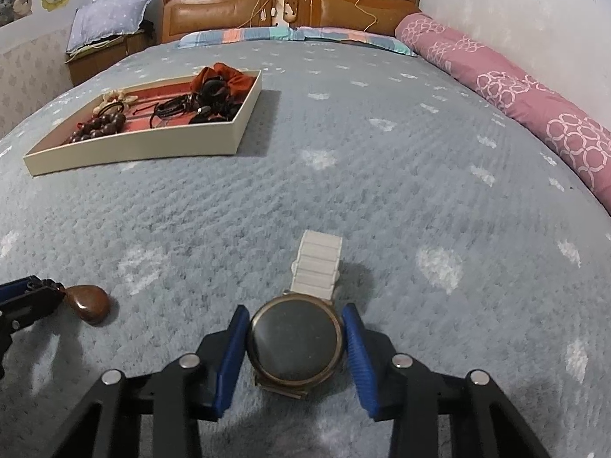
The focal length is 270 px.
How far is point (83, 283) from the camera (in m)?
0.14
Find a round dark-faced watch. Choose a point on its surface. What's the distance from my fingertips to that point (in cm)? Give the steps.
Where the fingertips would meet: pixel (296, 314), depth ≈ 12.9 cm
Round dark-faced watch: pixel (297, 336), depth ≈ 10.5 cm
Forward = object depth - fingertip depth = 10.5 - 12.9 = -2.4 cm
Right of the fingertips ≈ 0.0 cm
Down from the fingertips ≈ 0.3 cm
Distance = √(forward² + right² + down²) = √((-2.4)² + 0.0² + 0.3²) = 2.4 cm
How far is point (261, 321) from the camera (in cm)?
10.8
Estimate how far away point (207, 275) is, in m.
0.16
